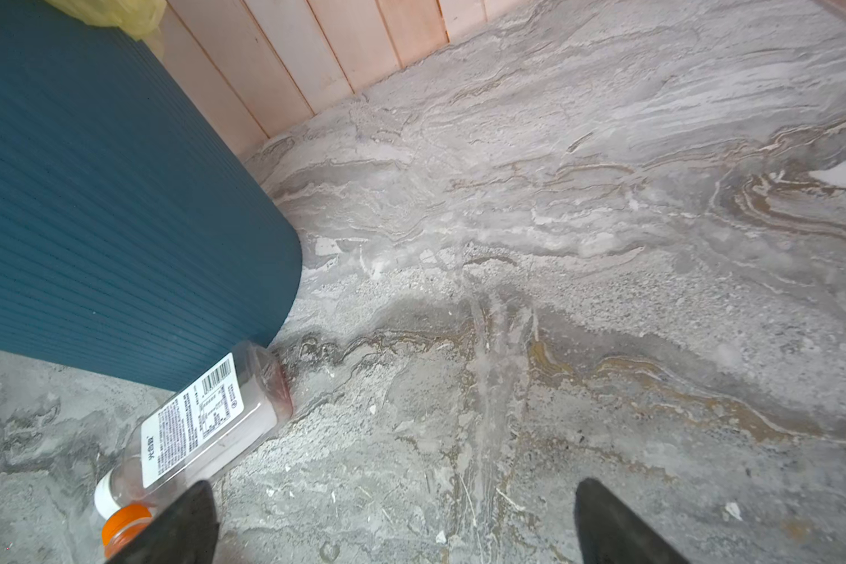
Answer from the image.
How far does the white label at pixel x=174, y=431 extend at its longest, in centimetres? I'd say 9.3 cm.
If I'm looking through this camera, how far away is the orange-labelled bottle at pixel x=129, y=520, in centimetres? The camera is 26.8 cm from the orange-labelled bottle at pixel x=129, y=520.
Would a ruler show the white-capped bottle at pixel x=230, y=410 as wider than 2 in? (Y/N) Y
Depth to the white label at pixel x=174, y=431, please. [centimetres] It's roughly 28.5 cm from the lens.
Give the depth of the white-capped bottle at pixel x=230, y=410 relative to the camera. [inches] The depth is 10.5 in.
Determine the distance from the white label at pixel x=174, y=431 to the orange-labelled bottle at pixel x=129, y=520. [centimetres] Around 6.1 cm.
